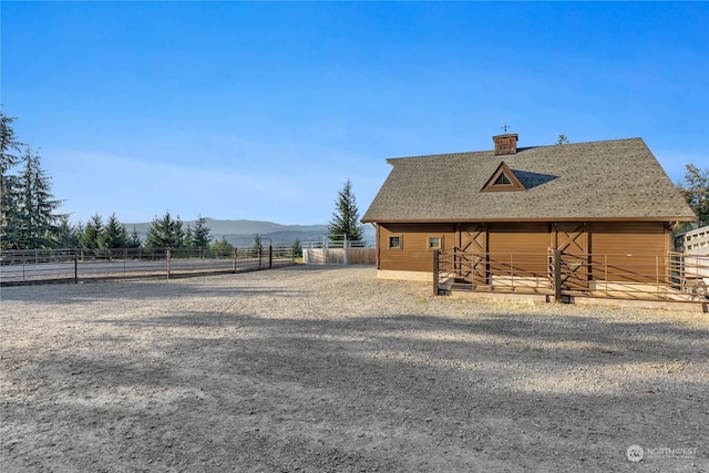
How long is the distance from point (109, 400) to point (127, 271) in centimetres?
1839

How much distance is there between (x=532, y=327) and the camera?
28.3ft

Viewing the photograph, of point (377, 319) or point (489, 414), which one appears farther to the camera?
point (377, 319)

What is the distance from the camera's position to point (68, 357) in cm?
625

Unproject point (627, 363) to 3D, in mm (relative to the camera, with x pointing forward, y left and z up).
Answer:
(6102, -4432, -2068)

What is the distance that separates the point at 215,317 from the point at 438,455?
7443 millimetres

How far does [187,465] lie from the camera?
3258 millimetres

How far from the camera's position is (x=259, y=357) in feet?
20.7

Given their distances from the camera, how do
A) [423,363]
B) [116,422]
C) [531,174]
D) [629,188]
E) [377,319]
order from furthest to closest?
[531,174]
[629,188]
[377,319]
[423,363]
[116,422]

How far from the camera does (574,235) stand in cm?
1412

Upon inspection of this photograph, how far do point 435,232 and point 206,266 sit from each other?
47.6 ft

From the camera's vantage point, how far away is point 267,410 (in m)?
4.32

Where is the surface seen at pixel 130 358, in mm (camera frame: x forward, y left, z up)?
(6211, 3706, -2013)

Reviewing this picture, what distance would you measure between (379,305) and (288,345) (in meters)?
4.73

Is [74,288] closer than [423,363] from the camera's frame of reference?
No

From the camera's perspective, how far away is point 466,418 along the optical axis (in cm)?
417

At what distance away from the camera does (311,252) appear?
2889 cm

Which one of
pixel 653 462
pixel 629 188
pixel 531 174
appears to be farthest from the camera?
pixel 531 174

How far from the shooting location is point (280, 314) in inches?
391

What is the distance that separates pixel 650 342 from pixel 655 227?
25.4 ft

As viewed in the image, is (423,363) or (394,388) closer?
(394,388)

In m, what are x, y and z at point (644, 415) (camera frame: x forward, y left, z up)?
(4.27, -3.29, -2.04)

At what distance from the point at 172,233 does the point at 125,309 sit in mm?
34309
